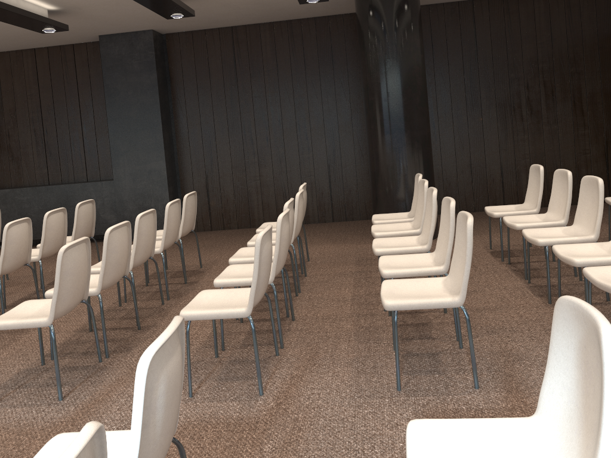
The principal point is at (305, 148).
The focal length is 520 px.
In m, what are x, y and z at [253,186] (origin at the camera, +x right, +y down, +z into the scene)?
(-0.81, 0.60, 8.16)

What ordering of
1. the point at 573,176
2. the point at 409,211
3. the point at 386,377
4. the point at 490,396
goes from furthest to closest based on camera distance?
1. the point at 573,176
2. the point at 409,211
3. the point at 386,377
4. the point at 490,396

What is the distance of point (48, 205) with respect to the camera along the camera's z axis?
320 inches

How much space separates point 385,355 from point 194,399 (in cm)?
119

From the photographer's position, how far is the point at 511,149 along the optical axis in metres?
7.76

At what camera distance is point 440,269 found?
3440 mm

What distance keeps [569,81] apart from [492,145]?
4.66 ft

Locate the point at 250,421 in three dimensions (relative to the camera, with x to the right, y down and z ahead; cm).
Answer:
(-28, 140, 267)

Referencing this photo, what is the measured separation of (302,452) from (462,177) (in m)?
6.03

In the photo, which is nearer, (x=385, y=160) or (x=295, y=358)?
(x=295, y=358)

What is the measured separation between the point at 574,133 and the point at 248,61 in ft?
16.3

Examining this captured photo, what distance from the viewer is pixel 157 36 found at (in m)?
7.97

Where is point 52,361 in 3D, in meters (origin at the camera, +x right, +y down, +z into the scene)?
(-1.77, 1.50, 3.67)

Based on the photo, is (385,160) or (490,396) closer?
(490,396)

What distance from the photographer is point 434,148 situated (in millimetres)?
7866

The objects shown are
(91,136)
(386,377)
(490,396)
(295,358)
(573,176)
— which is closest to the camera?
(490,396)

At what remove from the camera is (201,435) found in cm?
258

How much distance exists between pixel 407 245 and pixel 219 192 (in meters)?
4.56

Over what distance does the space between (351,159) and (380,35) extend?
7.78ft

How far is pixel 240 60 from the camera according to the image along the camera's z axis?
319 inches

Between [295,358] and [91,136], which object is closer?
[295,358]

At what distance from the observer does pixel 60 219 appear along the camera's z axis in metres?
5.23

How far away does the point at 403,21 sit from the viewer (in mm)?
6131
